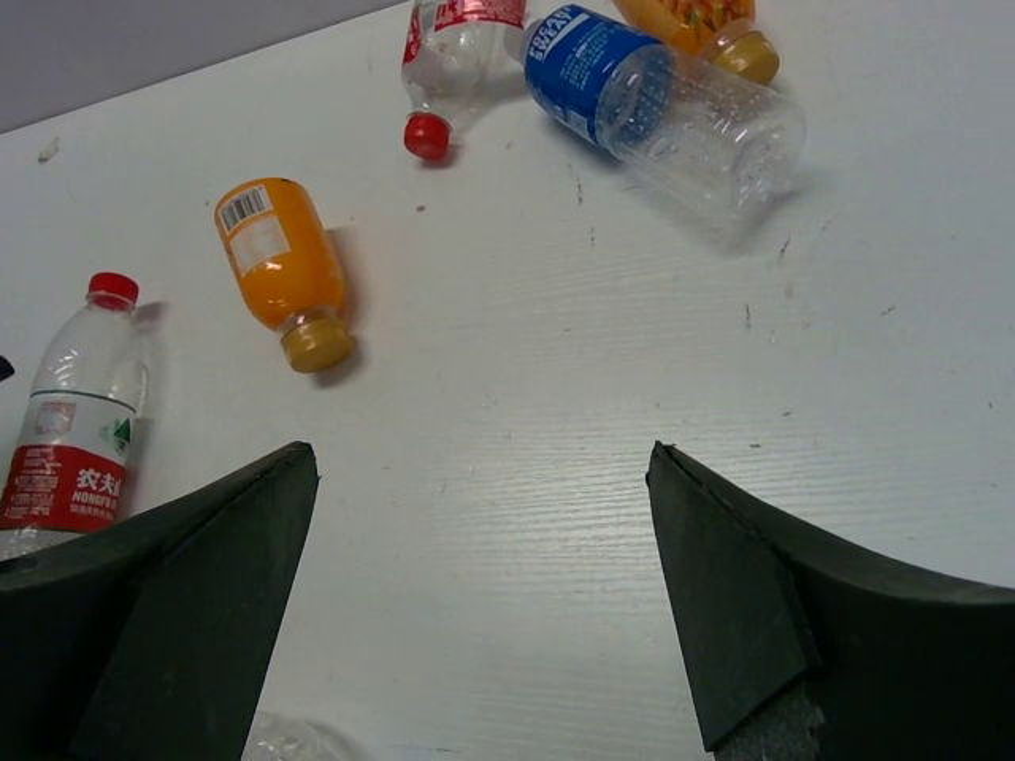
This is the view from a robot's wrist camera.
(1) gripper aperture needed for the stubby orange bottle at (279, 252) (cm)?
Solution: Around 6 cm across.
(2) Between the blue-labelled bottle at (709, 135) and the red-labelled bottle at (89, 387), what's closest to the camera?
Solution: That would be the blue-labelled bottle.
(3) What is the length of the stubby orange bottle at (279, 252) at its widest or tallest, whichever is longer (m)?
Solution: Maybe 0.12 m.
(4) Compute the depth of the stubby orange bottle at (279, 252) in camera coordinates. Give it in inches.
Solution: It's 15 in away.
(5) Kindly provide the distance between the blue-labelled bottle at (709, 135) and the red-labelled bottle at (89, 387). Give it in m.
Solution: Looks like 0.41 m.
